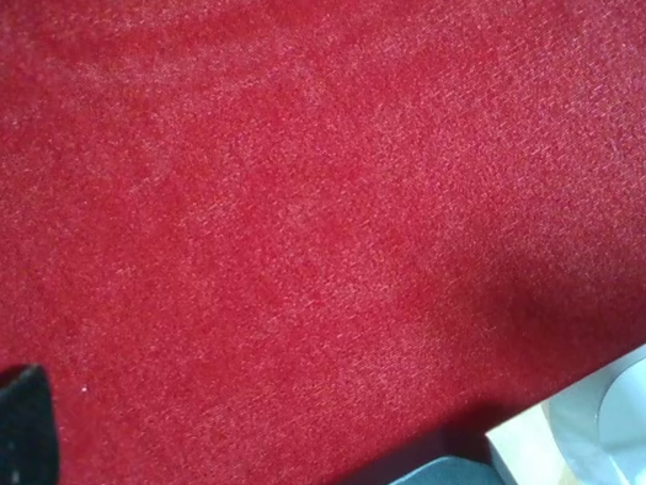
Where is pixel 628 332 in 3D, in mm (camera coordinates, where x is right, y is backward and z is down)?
(113, -280, 33)

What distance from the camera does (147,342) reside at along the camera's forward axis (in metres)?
0.305

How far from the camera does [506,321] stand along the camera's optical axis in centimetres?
28.5

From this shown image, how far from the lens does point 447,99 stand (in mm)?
274

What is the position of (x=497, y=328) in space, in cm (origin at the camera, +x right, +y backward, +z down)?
(6.6, -28.6, 3.2)

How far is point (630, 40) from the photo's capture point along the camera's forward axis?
0.263 metres

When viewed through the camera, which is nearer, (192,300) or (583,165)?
(583,165)

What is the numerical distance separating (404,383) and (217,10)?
0.160 metres

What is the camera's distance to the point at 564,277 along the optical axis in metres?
0.279

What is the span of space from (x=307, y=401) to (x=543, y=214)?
0.117 meters

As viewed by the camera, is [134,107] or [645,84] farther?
[134,107]

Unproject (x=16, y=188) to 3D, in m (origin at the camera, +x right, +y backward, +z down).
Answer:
(-0.122, -0.302, -0.021)

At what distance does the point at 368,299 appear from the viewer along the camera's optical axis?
0.291 metres

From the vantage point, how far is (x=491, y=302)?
0.285 m

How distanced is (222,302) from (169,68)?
9.3 cm

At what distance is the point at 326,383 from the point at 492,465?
2.93 inches

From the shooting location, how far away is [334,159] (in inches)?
11.16

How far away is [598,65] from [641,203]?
0.052 meters

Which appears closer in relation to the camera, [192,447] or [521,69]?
[521,69]

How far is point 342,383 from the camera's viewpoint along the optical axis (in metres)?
0.298

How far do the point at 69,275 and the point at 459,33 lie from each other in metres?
0.179
